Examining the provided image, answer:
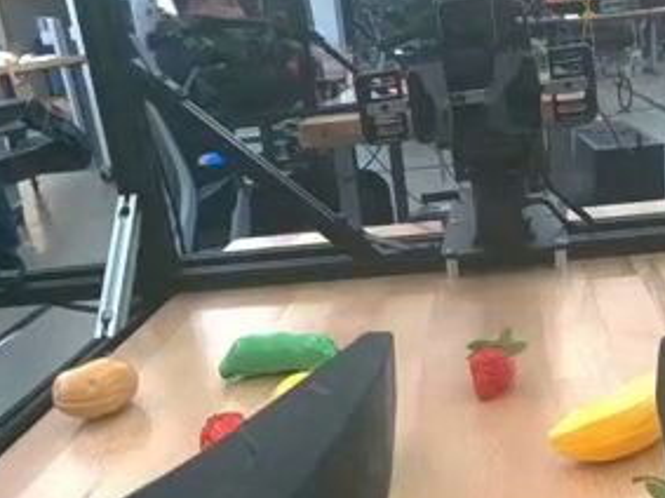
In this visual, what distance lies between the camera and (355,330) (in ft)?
2.196

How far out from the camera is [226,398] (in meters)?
0.582

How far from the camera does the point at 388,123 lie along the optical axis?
1.984ft

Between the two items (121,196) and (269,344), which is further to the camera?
(121,196)

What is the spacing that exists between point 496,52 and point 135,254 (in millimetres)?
425

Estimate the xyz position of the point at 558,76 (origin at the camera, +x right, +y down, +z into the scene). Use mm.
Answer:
(179, -137, 582)

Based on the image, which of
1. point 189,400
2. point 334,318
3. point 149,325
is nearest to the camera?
point 189,400

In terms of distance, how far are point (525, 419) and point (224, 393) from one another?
0.232 meters

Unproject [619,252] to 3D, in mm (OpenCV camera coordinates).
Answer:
(288, 3, 730)

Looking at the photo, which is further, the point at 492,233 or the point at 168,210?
the point at 168,210

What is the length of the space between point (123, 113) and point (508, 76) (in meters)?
0.404

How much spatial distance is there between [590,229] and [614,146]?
1.895 metres

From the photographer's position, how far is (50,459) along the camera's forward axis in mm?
540

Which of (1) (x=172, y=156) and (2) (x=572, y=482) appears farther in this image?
(1) (x=172, y=156)

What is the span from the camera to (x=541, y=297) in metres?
0.667

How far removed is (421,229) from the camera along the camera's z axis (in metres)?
0.882

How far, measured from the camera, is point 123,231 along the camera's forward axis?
807 mm

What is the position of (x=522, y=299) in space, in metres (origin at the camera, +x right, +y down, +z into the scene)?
(0.172, 0.045, 0.668)

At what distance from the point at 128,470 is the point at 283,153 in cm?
182.9

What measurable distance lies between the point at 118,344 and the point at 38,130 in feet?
0.939

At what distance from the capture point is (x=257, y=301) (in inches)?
30.84

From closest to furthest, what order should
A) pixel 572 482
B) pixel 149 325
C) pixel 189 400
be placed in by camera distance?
1. pixel 572 482
2. pixel 189 400
3. pixel 149 325

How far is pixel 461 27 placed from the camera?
1.882ft
